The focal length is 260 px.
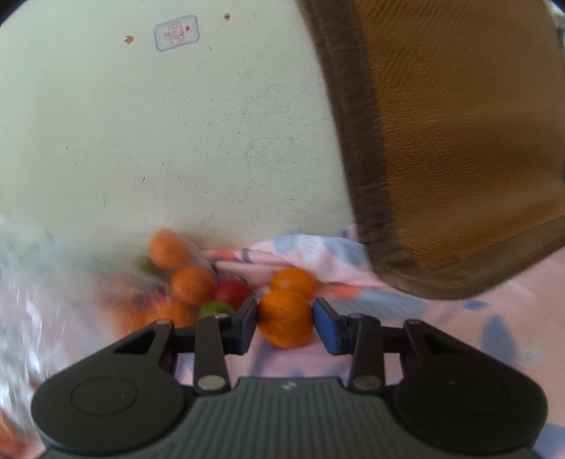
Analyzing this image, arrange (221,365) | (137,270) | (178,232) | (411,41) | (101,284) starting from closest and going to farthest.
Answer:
(221,365) < (411,41) < (101,284) < (137,270) < (178,232)

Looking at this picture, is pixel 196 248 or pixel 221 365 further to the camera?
pixel 196 248

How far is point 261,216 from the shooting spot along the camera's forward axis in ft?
0.73

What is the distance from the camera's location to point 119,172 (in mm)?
180

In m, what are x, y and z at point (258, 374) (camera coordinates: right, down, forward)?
(-0.019, 0.081, 0.146)

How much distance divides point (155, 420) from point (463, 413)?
6.9 cm

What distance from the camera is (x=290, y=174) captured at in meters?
0.21

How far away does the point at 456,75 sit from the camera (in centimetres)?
15.6

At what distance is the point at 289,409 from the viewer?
5.1cm

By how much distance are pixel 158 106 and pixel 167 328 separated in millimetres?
161

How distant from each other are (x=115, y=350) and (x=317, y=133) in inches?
7.48

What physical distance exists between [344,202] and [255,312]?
5.23 inches

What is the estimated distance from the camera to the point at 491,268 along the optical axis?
0.17 m

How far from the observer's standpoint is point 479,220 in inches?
8.42

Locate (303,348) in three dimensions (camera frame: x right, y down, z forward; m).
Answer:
(0.009, 0.067, 0.158)

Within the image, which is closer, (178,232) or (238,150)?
(238,150)

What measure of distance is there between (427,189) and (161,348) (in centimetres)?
23.1

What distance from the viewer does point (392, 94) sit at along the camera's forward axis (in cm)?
16.8

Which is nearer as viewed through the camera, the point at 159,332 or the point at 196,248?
the point at 159,332

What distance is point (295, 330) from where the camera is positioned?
0.14 metres

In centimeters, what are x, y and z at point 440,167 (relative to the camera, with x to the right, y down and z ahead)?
(13.5, -6.7, 20.0)

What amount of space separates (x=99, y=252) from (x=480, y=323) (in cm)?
32.1

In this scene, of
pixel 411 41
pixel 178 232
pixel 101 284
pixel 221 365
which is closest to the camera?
pixel 221 365
